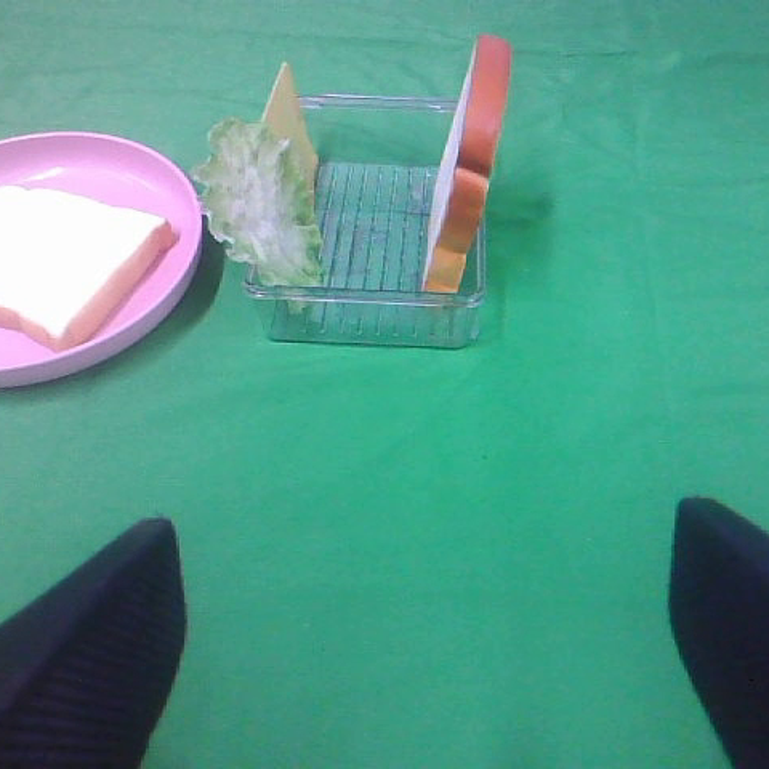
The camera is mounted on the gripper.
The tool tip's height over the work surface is 240 millimetres.
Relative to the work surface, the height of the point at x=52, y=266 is 25 millimetres.
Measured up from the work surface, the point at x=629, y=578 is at 0 millimetres.
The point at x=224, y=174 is 85 millimetres above the work surface.
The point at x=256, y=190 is 68 millimetres above the work surface.
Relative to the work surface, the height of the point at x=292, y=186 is 45 millimetres.
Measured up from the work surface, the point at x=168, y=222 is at 19 millimetres.
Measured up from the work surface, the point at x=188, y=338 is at 0 millimetres.
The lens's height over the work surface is 353 millimetres.
